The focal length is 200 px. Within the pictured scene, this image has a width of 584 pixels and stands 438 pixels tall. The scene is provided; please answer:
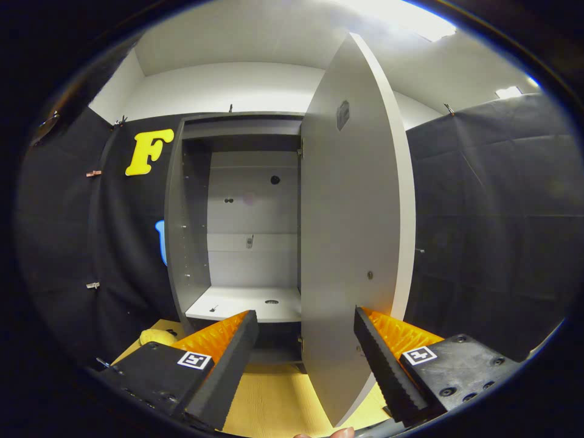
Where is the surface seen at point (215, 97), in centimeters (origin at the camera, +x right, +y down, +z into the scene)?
(-48.4, -84.5, 91.1)

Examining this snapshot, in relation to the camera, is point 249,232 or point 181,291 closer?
point 181,291

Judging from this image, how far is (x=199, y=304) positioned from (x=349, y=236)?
59.4 cm

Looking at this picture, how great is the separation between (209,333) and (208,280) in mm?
737

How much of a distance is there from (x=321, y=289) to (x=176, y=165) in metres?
0.497

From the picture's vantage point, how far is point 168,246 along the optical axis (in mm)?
429

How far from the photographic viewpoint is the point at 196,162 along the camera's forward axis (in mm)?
596

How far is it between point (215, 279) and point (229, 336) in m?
0.759

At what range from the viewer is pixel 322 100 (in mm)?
289

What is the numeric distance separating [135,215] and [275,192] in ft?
2.343

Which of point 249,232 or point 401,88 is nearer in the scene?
point 249,232

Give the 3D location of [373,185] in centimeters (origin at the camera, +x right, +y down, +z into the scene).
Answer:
(6.9, -3.3, 15.2)

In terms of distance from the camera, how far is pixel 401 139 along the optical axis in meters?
0.119

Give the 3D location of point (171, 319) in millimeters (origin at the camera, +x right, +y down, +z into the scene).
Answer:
(-701, 635, 815)

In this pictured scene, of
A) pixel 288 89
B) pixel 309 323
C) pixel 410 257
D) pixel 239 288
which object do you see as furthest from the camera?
pixel 288 89

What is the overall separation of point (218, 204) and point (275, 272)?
405mm

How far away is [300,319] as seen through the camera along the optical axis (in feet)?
1.674

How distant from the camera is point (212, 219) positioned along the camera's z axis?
2.510 feet

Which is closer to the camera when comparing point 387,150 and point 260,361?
point 387,150

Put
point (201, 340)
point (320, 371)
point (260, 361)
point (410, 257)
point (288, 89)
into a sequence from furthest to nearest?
point (288, 89) > point (260, 361) > point (320, 371) > point (410, 257) > point (201, 340)

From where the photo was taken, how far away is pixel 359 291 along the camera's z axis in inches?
6.83

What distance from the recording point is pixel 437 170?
0.849 meters

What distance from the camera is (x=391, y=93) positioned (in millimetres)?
121
